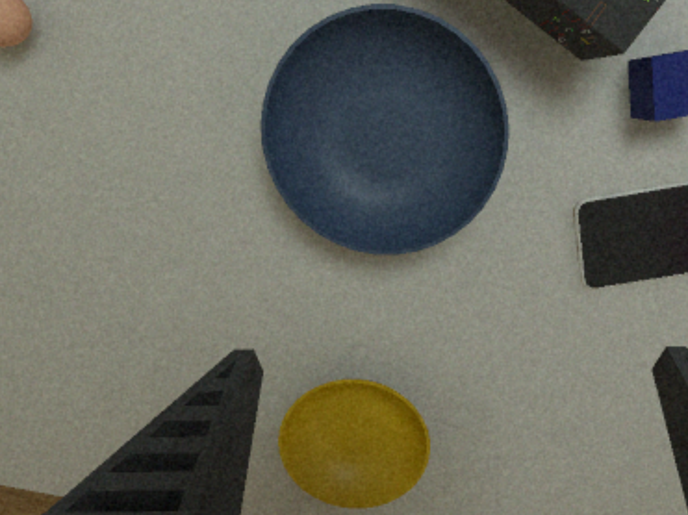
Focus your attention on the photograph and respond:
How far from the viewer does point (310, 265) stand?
0.422 metres

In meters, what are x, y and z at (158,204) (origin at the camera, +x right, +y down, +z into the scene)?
(-0.140, -0.043, 0.425)

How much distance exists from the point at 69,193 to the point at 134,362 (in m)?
0.150

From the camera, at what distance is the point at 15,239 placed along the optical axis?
0.454m

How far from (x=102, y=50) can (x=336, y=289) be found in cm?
24.5

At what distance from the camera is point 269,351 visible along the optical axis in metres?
0.453

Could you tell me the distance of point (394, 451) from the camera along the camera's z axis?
459 millimetres

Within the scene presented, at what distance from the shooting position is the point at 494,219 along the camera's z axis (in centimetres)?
38.5

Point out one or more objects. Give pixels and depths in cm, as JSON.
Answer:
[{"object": "bowl", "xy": [384, 128], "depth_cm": 37.3}, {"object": "cube", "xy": [674, 84], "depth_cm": 29.6}, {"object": "phone", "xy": [679, 228], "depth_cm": 35.6}]

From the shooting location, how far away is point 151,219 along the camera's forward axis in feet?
1.410

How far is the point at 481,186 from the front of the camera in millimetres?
348

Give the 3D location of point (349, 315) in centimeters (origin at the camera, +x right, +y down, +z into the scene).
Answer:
(0.8, 4.7, 43.1)

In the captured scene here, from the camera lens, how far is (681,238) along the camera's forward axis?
0.358 m

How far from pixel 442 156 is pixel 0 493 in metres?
0.644
